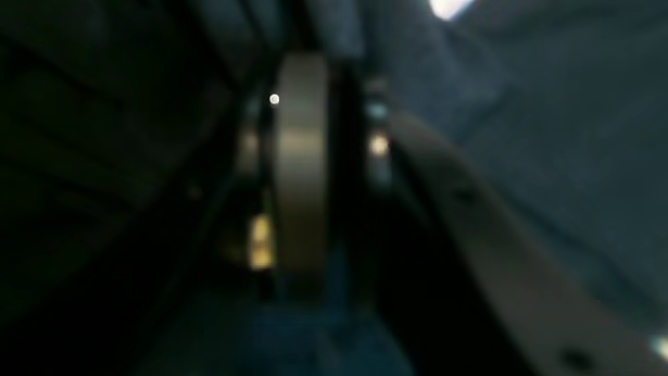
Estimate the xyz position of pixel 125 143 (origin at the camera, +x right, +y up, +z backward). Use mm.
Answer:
(-54, 12, -153)

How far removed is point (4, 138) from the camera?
0.491 feet

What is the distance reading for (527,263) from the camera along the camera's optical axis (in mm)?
70

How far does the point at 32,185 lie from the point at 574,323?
136 millimetres

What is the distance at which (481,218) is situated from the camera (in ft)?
0.254

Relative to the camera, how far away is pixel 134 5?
0.507 ft

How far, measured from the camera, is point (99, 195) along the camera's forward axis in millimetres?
152

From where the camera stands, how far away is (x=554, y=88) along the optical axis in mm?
189

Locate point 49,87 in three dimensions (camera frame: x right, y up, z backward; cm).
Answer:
(-7.4, 2.6, -15.2)

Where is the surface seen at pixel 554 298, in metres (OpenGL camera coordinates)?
(0.023, -0.012, -0.065)

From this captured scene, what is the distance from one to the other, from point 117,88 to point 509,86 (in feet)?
0.379

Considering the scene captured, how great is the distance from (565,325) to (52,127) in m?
0.135

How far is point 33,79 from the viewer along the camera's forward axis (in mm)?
151

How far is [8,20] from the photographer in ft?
0.488

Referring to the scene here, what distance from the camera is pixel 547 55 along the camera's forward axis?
0.189m
